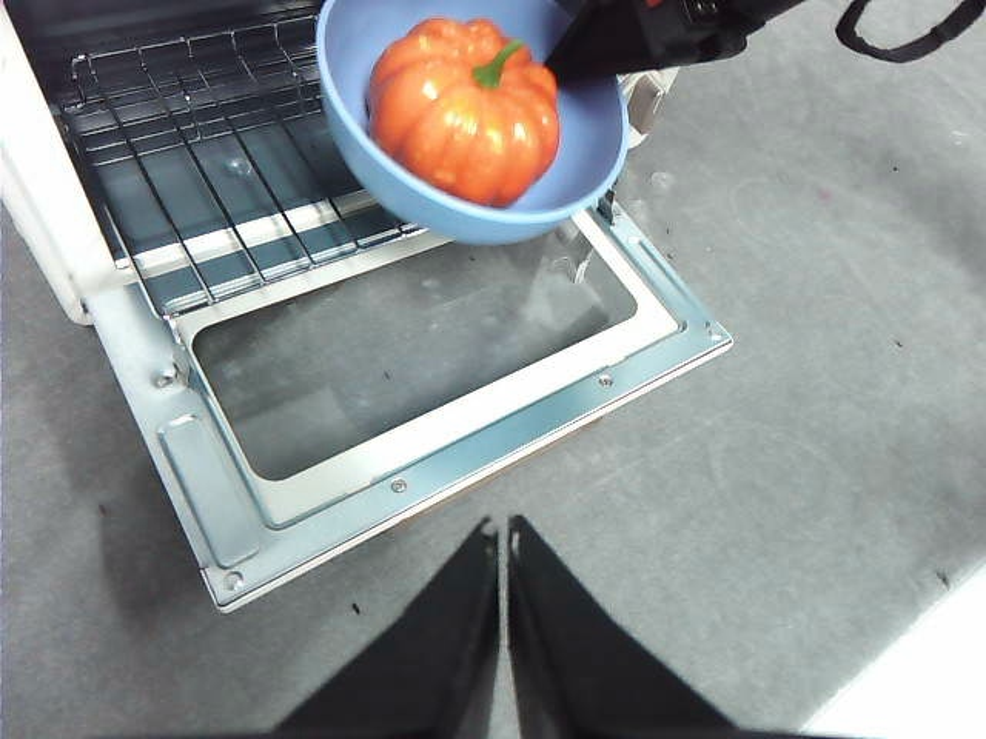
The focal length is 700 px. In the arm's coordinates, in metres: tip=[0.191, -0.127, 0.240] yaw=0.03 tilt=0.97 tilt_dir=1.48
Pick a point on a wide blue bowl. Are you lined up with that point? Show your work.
Wide blue bowl: pixel (358, 30)
Spot straight below the gripper: (424, 729)
Error right in the image ≈ -0.054 m
Error up in the image ≈ 0.247 m
Image right, in the arm's axes = (cos(yaw), sin(yaw)) = (cos(0.03), sin(0.03)) = (1.000, 0.030)
Image up, in the arm's axes = (-sin(yaw), cos(yaw)) = (-0.030, 1.000)
Move = error right × image right + error up × image up = -0.054 × (1.000, 0.030) + 0.247 × (-0.030, 1.000) = (-0.061, 0.245) m
Goal = tip + move = (0.191, -0.127) + (-0.061, 0.245) = (0.130, 0.118) m
Length of the move = √((-0.061)² + 0.245²) = 0.252 m
Lined up (within 0.02 m)? 0.252 ≥ 0.02, so no
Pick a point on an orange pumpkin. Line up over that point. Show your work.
Orange pumpkin: pixel (464, 107)
Spot straight below the gripper: (424, 729)
Error right in the image ≈ -0.007 m (measured in the arm's xy plane; from this camera angle, the point appears right of the landing spot)
Error up in the image ≈ 0.201 m
Image right, in the arm's axes = (cos(yaw), sin(yaw)) = (cos(0.03), sin(0.03)) = (1.000, 0.030)
Image up, in the arm's axes = (-sin(yaw), cos(yaw)) = (-0.030, 1.000)
Move = error right × image right + error up × image up = -0.007 × (1.000, 0.030) + 0.201 × (-0.030, 1.000) = (-0.013, 0.201) m
Goal = tip + move = (0.191, -0.127) + (-0.013, 0.201) = (0.178, 0.074) m
Length of the move = √((-0.013)² + 0.201²) = 0.201 m
Lined up before moving (within 0.02 m)? 0.201 ≥ 0.02, so no
